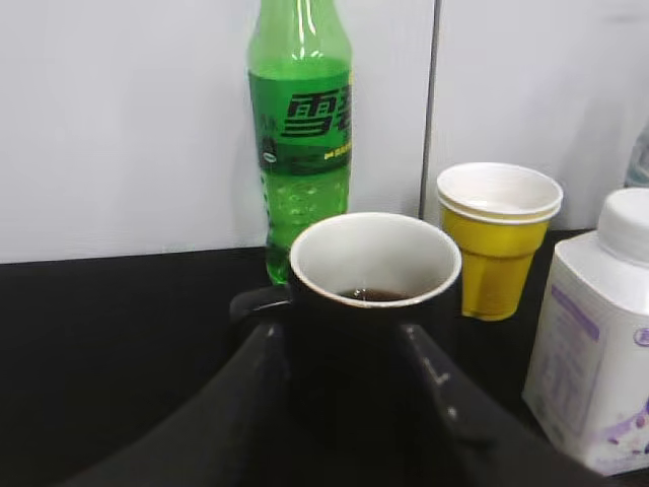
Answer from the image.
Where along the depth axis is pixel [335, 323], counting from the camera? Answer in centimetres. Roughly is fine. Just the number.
20

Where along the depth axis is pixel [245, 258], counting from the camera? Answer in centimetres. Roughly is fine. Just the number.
38

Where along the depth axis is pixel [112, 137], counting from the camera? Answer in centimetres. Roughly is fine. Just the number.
34

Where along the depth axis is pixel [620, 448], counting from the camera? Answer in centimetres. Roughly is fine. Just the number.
21

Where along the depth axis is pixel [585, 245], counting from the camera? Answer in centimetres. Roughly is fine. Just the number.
21

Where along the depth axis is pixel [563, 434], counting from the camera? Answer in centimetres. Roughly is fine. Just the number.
23

